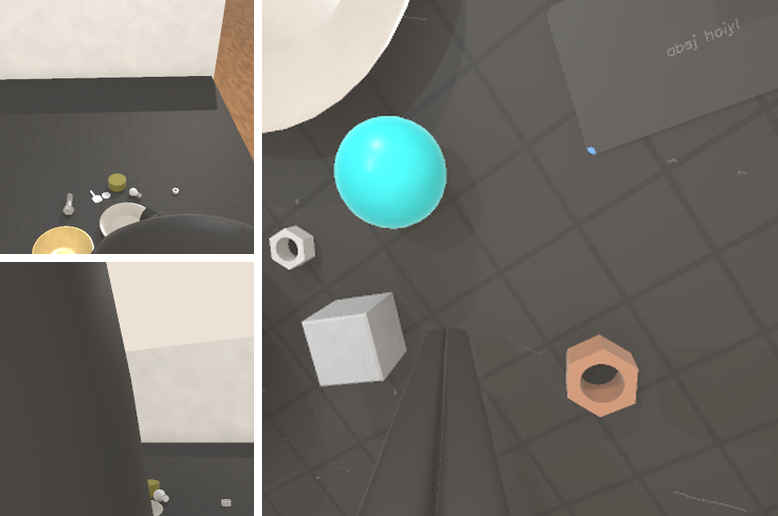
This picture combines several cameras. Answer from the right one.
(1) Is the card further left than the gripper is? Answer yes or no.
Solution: no
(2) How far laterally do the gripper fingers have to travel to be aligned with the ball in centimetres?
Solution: left: 1.6 cm
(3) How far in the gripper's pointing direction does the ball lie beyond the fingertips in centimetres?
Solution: 2.1 cm
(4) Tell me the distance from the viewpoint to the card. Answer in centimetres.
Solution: 13.4 cm
